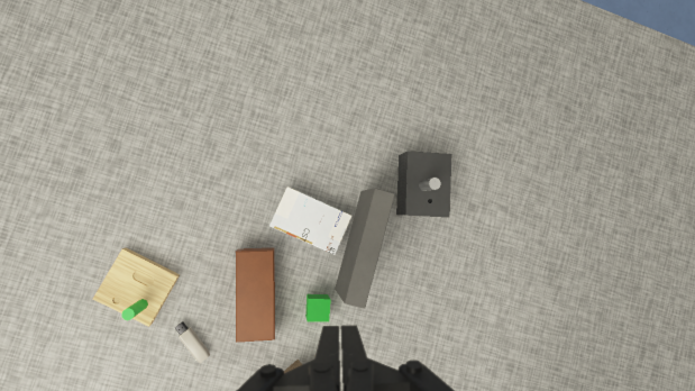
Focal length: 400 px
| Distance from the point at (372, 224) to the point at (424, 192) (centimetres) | 9.2 |
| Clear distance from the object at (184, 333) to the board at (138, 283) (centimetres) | 2.5 |
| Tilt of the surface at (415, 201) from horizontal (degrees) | 0 |
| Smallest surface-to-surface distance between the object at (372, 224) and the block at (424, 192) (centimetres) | 2.6 |
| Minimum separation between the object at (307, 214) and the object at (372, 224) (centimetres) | 0.6 |
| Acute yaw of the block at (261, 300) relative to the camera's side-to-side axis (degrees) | 89 |
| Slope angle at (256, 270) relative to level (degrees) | 0 |
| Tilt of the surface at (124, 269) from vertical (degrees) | 90 |
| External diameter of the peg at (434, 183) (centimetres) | 1.4 |
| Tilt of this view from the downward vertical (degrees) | 10 |
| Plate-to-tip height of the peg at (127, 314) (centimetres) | 4.3 |
